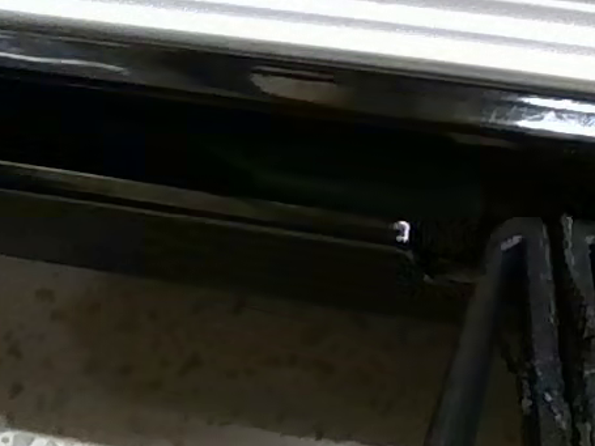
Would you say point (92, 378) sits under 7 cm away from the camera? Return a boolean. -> False
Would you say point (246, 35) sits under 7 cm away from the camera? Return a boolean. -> False
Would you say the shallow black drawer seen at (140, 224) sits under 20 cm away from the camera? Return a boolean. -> True
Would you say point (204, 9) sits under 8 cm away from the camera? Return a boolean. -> False
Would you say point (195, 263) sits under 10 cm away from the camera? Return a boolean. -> False
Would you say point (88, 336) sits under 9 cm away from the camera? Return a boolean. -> False
